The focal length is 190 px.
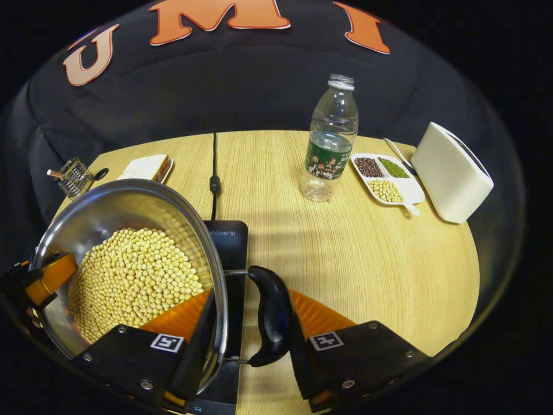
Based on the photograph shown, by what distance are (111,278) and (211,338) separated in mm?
161

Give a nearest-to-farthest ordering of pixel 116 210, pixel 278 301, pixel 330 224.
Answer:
1. pixel 278 301
2. pixel 116 210
3. pixel 330 224

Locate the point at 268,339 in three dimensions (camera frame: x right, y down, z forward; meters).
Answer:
(0.000, 0.087, 0.081)

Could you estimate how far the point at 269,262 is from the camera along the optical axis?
22.0 cm

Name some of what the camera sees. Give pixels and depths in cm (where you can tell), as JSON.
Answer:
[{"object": "black induction cooktop", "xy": [228, 242], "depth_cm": 19.3}, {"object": "water bottle", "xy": [329, 144]}, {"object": "white toaster", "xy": [450, 173]}]

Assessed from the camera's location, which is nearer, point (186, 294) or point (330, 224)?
point (186, 294)

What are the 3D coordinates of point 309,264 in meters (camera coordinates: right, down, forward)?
(0.044, 0.081, 0.221)

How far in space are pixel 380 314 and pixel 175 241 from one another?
280 millimetres

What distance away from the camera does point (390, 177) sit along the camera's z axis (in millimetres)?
330

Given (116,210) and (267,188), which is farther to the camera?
(267,188)

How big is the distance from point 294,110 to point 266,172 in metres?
0.236

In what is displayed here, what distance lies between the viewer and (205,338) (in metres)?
0.070

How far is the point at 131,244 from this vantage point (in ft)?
0.530

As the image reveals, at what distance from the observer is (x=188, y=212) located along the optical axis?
0.127 metres

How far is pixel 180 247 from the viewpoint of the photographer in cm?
16.8

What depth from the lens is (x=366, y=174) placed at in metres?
0.336

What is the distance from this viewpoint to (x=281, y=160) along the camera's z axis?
343 mm

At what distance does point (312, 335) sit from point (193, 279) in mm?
130
